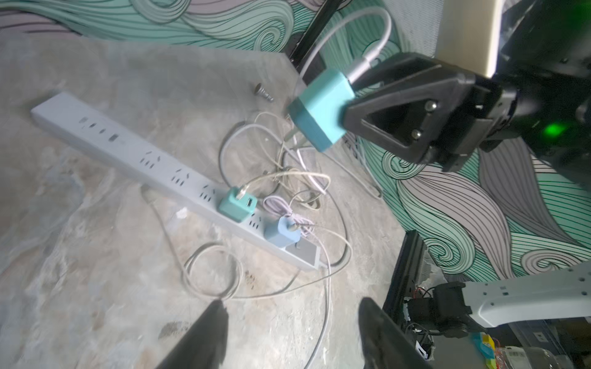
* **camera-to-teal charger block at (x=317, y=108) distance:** 14.8 centimeters
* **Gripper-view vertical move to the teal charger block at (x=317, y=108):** up
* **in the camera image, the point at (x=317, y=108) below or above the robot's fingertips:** above
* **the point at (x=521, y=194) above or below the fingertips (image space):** above
